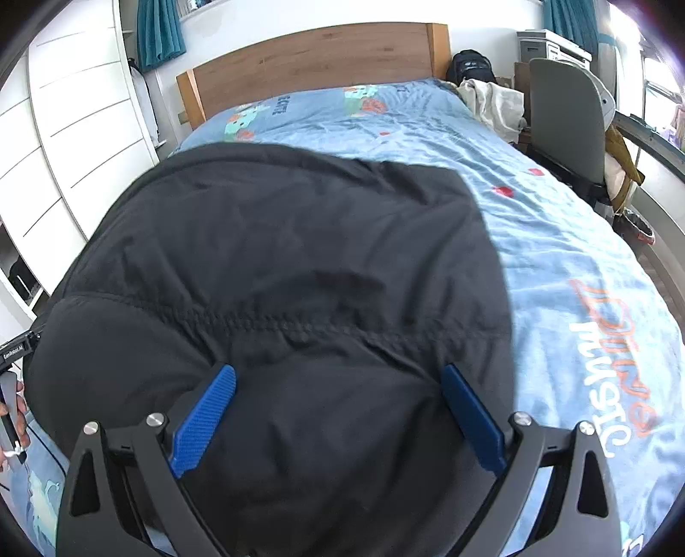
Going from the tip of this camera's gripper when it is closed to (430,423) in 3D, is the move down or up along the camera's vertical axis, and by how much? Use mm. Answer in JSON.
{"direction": "down", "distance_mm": 23}

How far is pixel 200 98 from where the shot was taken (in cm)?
108.6

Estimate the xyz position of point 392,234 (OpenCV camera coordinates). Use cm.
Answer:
(3.2, -3.2, 15.2)

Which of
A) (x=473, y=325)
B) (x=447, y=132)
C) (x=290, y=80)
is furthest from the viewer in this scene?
(x=290, y=80)

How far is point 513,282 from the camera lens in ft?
0.77

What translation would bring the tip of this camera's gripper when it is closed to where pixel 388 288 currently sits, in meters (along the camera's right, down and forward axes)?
(0.024, -0.036, 0.001)

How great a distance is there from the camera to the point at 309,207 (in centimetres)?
16.1

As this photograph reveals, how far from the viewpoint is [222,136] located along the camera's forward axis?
3.062ft

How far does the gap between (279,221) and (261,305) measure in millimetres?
55

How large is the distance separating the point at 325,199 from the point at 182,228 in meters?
0.10

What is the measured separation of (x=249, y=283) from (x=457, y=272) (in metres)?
0.11

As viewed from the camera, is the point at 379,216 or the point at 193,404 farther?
the point at 379,216

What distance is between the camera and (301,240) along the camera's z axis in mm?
142

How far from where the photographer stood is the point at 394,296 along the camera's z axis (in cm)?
12.9

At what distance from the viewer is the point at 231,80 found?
3.389 ft

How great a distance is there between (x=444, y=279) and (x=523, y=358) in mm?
125

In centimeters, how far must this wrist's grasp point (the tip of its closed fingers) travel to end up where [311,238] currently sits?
6.7

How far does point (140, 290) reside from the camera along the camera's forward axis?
11.9 cm

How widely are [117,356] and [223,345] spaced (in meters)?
0.06

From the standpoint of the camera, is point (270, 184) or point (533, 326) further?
point (533, 326)

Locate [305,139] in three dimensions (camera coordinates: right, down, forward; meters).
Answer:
(-0.100, -0.449, 0.700)

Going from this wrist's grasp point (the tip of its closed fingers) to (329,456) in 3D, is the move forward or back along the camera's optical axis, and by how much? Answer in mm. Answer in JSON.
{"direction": "back", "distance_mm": 38}

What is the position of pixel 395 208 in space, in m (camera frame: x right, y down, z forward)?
(0.039, -0.054, 0.171)

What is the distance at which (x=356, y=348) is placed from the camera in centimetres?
12.0

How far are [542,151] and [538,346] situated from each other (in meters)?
1.07

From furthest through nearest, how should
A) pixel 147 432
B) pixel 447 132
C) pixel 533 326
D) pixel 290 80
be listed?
pixel 290 80
pixel 447 132
pixel 533 326
pixel 147 432

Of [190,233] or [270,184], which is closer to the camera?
[190,233]
